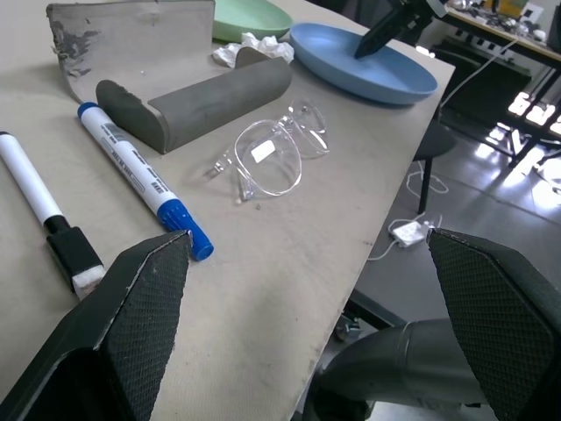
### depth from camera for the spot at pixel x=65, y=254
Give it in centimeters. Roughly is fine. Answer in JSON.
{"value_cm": 10}

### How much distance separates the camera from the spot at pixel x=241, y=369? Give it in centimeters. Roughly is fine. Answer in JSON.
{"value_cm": 10}

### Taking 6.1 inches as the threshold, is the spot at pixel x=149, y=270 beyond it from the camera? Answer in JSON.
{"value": false}

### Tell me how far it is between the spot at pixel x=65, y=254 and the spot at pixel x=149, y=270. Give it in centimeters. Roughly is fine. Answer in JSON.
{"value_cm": 5}

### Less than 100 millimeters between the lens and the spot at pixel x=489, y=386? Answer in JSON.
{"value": true}

